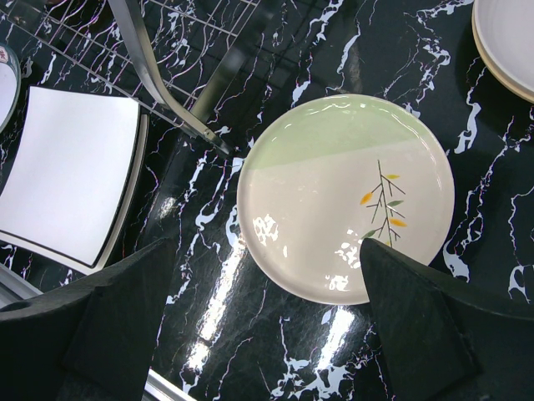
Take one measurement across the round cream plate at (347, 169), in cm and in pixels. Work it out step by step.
True size ≈ 20.9 cm
Edge pixels: (252, 254), (434, 138)
Size in pixels = √((434 − 252)² + (254 − 138)²) = 216 px
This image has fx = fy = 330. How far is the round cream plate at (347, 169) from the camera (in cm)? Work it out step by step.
Distance = focal length × true size ÷ size in pixels = 330 × 20.9 ÷ 216 = 31.9 cm
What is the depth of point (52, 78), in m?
0.519
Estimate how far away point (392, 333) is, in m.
0.110
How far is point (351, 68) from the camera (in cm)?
35.7
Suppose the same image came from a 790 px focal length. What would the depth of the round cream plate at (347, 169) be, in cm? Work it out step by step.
Distance = focal length × true size ÷ size in pixels = 790 × 20.9 ÷ 216 = 76.4 cm
